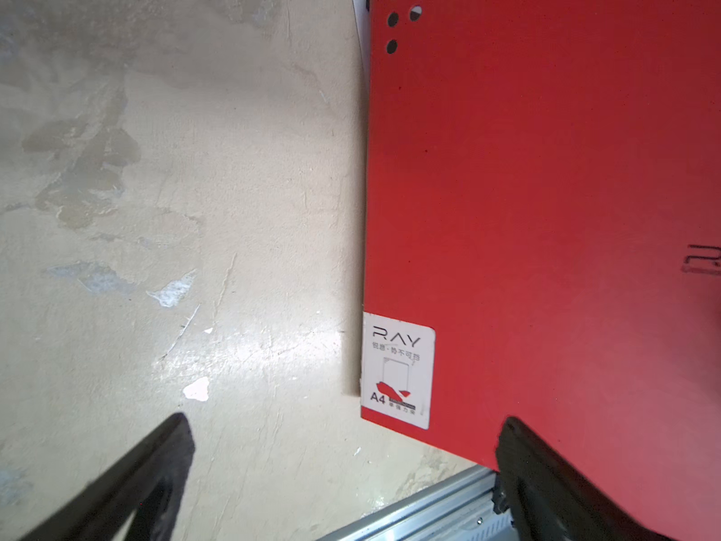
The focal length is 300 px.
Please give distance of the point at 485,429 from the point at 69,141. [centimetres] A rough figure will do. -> ~30 cm.
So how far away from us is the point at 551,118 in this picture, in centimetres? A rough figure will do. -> ~16 cm.
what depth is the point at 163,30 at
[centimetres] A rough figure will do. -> ~17 cm.
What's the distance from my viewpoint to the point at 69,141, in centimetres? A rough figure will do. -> ~16 cm.
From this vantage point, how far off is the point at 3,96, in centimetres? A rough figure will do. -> ~14 cm.
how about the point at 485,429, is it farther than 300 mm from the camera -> No.
